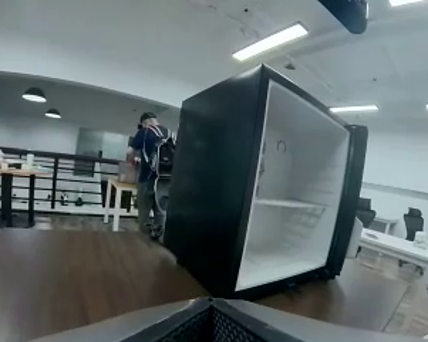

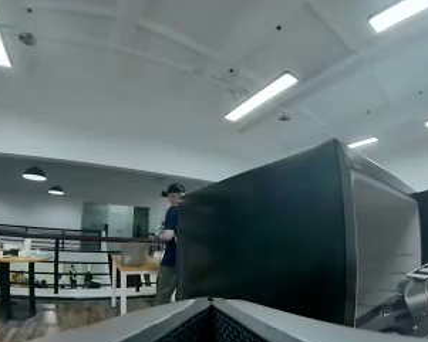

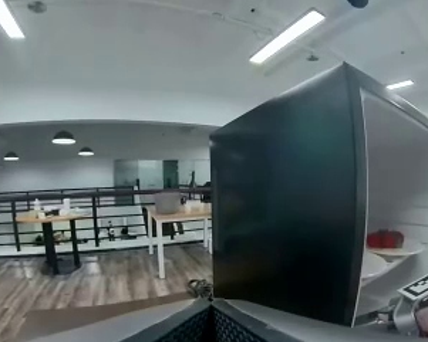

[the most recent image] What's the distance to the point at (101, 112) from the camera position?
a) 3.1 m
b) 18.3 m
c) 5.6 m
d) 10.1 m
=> a
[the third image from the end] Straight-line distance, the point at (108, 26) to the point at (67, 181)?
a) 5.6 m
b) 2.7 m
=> b
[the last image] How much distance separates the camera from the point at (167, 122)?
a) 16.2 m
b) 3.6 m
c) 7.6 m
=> b
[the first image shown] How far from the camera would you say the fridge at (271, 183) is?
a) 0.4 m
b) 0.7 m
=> b
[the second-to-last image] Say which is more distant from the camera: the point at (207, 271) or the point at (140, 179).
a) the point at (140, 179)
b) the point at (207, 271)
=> a
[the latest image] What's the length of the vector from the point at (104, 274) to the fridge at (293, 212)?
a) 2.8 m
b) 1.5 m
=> a
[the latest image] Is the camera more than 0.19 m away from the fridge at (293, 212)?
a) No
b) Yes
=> b
